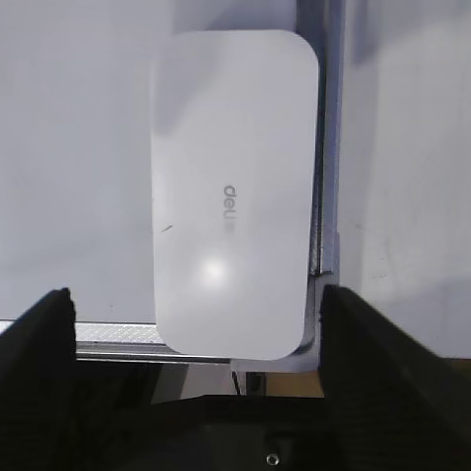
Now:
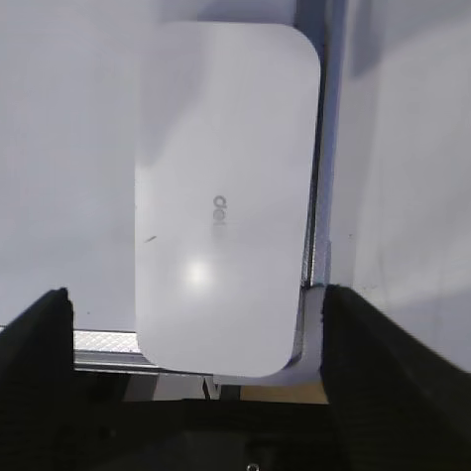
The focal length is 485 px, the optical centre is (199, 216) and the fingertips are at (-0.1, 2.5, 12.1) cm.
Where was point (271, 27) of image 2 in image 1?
[273, 33]
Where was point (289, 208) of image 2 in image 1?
[294, 195]
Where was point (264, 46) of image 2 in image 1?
[266, 49]
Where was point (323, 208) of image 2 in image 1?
[329, 199]
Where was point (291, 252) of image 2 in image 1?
[297, 237]
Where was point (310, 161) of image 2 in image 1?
[313, 154]
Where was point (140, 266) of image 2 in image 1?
[158, 257]
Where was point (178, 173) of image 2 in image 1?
[190, 166]
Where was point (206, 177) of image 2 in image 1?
[216, 169]
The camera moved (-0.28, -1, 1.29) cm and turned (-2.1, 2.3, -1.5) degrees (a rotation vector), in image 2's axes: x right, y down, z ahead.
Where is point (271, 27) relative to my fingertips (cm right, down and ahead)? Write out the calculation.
In image 1: (273, 33)
Lens distortion: small, but there's too little parallax to triangulate reliably
Estimated depth ≈ 16.2 cm
Right of the camera = (x − centre x) × depth ÷ focal length = (271 − 199) × 16.2 ÷ 485 = 2.4 cm
Down from the camera = (y − centre y) × depth ÷ focal length = (27 − 216) × 16.2 ÷ 485 = -6.3 cm
From the fingertips = (right, down, depth) − fingertips = (2.4, -6.3, 16.2) − (-0.1, 2.5, 12.1) = (2.5, -8.8, 4.1) cm
Between the fingers? no
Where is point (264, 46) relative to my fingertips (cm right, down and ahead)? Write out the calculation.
In image 1: (266, 49)
Lens distortion: small
Corrected for the turn = (266, 49) rotated by (2.1, -2.3, 1.5) degrees = (252, 31)
Shift in y = 31 − 46 = -15 px
Pixels from centre = 31 − 216 = -185 px
Depth = (focal length × move down − pixels from centre × move ahead) ÷ shift = (485 × (-1) − (-185) × 1.29) ÷ (-15) = (-485 − (-238.65)) ÷ (-15) = -246.35 ÷ (-15) = 16.4 cm
Right of the camera = (x − centre x) × depth ÷ focal length = (264 − 199) × 16.4 ÷ 485 = 2.2 cm
Down from the camera = (y − centre y) × depth ÷ focal length = (46 − 216) × 16.4 ÷ 485 = -5.7 cm
From the fingertips = (right, down, depth) − fingertips = (2.2, -5.7, 16.4) − (-0.1, 2.5, 12.1) = (2.3, -8.2, 4.3) cm
Between the fingers? no
